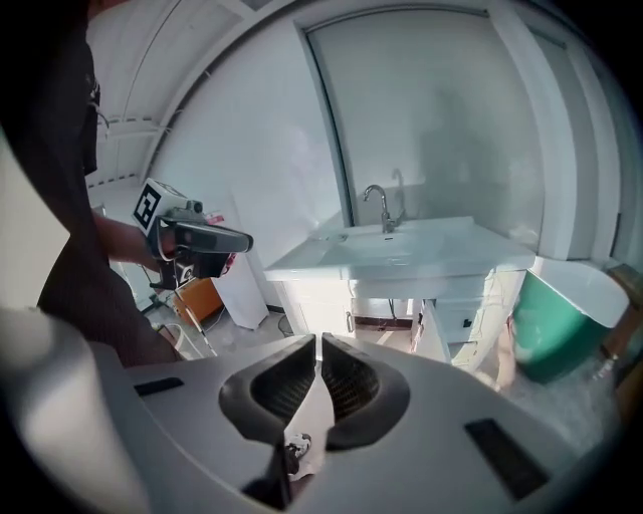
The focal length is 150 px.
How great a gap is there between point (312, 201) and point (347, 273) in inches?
24.28

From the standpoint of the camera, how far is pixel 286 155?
2.790ft

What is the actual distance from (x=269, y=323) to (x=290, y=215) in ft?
3.630

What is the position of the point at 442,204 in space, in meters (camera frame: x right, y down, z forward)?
(0.741, -0.332, 0.757)

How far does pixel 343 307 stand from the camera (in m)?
0.575

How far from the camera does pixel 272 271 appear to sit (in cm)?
58.0

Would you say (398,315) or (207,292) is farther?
(207,292)

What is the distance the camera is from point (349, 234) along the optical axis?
2.869 ft

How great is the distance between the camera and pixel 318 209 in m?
0.925

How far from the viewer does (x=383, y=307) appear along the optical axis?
1018 mm

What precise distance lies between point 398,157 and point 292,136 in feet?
2.149

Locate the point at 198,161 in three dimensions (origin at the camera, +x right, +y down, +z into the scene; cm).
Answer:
(-127.5, -101.0, 115.6)

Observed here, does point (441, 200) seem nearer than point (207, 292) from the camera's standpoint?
Yes

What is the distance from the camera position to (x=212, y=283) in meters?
1.538

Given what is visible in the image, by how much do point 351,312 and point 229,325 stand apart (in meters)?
1.552

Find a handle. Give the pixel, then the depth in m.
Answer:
(350,321), 0.586 m

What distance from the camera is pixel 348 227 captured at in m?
0.961

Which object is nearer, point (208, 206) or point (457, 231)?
point (457, 231)
